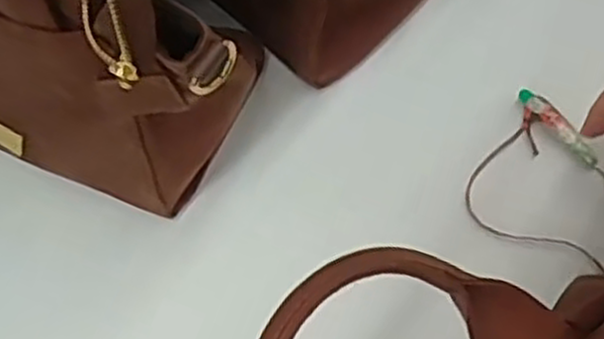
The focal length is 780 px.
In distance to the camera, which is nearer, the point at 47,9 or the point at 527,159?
the point at 47,9

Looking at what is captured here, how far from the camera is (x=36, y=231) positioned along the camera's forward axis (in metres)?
0.569

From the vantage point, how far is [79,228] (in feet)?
1.833

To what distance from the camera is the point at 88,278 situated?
0.553m

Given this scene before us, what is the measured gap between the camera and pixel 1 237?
0.578 m

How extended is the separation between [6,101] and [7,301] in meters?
0.138

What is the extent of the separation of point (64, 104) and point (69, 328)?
0.531 feet

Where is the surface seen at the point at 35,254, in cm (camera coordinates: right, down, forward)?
(-17.0, 5.5, 56.5)

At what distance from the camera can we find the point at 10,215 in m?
0.579

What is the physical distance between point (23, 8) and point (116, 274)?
0.201 meters

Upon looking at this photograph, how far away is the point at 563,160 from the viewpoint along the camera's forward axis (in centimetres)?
46.6

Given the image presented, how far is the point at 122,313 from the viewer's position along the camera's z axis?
1.781ft

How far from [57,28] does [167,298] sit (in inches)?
7.85

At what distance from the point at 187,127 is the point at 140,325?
0.162 metres

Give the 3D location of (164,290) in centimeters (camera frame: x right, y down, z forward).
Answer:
(-8.5, 7.7, 54.0)

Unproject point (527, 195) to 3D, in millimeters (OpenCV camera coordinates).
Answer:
(139, 16, 470)

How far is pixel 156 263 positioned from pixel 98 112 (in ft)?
0.450

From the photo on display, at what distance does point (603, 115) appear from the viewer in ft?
1.311

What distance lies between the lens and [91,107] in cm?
44.4
